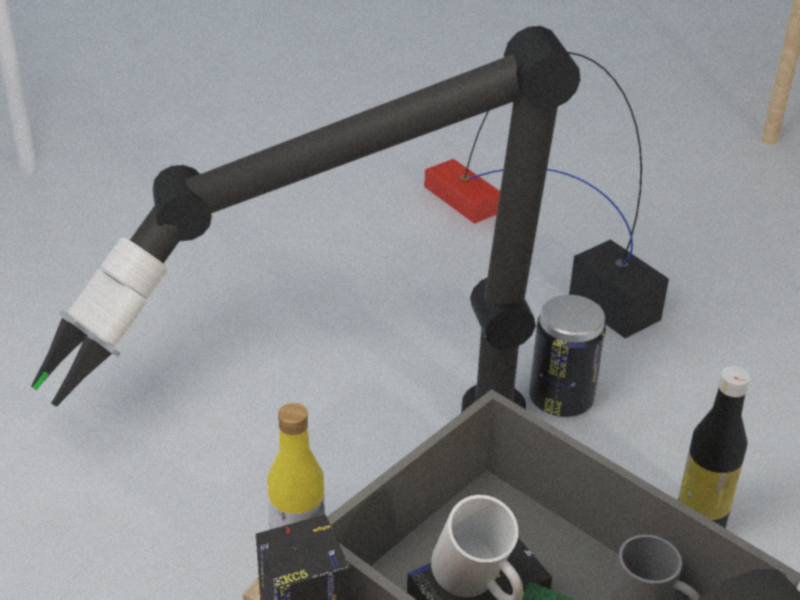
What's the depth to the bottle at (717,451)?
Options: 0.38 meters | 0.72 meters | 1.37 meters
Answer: 1.37 meters
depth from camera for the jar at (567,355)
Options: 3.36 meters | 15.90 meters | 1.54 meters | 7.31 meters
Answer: 1.54 meters
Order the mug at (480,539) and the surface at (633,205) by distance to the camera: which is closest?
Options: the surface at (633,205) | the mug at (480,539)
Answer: the mug at (480,539)
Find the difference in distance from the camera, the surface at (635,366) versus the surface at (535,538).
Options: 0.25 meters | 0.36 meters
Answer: 0.25 meters
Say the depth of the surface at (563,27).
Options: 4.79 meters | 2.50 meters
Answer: 2.50 meters
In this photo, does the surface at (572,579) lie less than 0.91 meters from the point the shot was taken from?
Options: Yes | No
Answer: No
